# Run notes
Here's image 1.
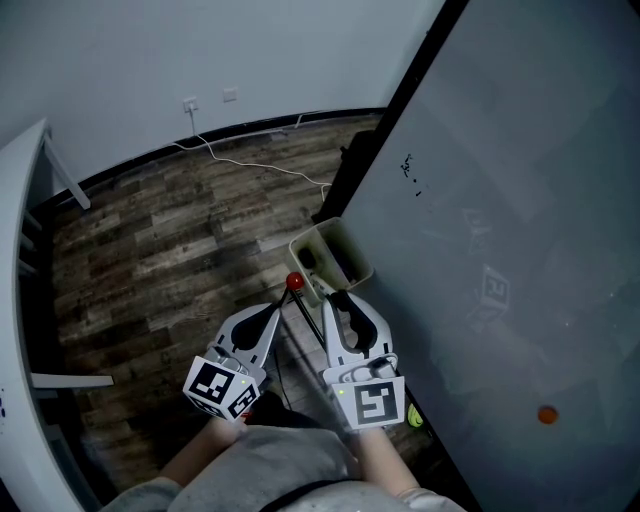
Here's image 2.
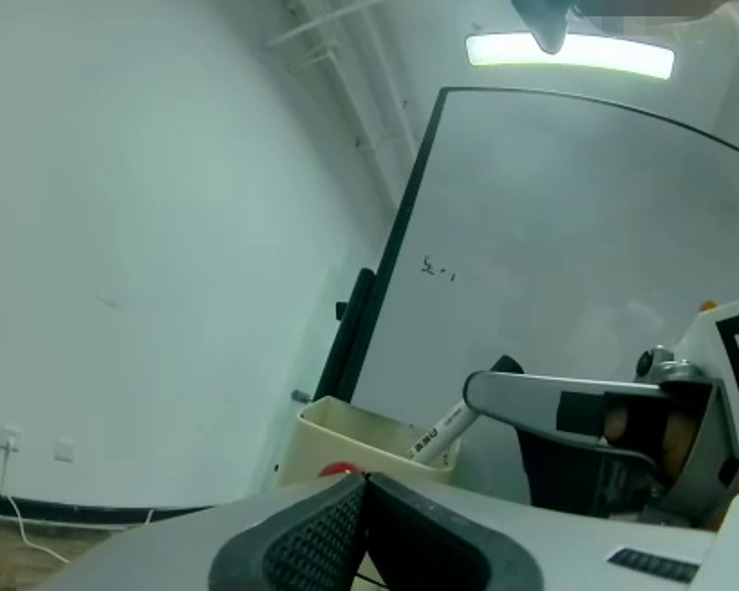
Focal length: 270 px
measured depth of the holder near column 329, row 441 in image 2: 0.17 metres
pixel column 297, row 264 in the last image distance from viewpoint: 1.99 metres
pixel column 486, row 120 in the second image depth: 0.50 metres
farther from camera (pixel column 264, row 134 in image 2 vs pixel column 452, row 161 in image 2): Pixel column 264, row 134 in image 2
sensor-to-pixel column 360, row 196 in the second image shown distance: 2.64 metres
